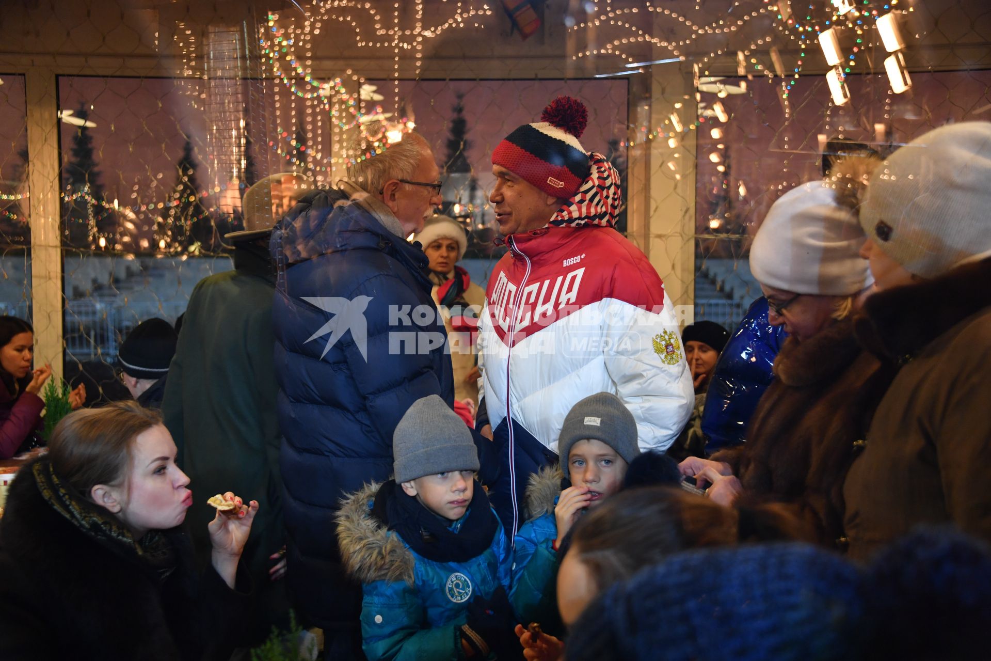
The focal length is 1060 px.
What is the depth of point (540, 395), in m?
2.459
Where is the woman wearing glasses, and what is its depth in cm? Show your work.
Pixel: (808, 358)
Endpoints: (787, 501), (841, 164)
Size in pixels = sqrt((841 - 787)^2 + (501 - 164)^2) = 341 px
Real size ≈ 66.2 cm
Distance from the camera = focal length * real size / size in pixels = 1060 * 66.2 / 341 = 205.8 cm
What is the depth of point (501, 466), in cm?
252.7
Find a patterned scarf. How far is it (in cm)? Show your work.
Pixel: (103, 523)
Endpoints: (32, 469), (173, 570)
Size in pixels = sqrt((173 - 32)^2 + (570 - 469)^2) = 173 px
Real size ≈ 32.3 cm
Distance from the camera = focal length * real size / size in pixels = 1060 * 32.3 / 173 = 197.9 cm
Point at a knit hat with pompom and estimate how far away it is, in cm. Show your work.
Pixel: (549, 148)
Endpoints: (525, 179), (584, 104)
Size in pixels = sqrt((584 - 525)^2 + (179 - 104)^2) = 95 px
Real size ≈ 22.5 cm
Distance from the camera = focal length * real size / size in pixels = 1060 * 22.5 / 95 = 251.1 cm
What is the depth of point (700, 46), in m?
3.169
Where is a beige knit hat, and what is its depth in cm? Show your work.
Pixel: (811, 245)
Endpoints: (767, 213), (869, 285)
Size in pixels = sqrt((869 - 767)^2 + (285 - 213)^2) = 125 px
Real size ≈ 24.7 cm
Distance from the camera = focal length * real size / size in pixels = 1060 * 24.7 / 125 = 209.5 cm
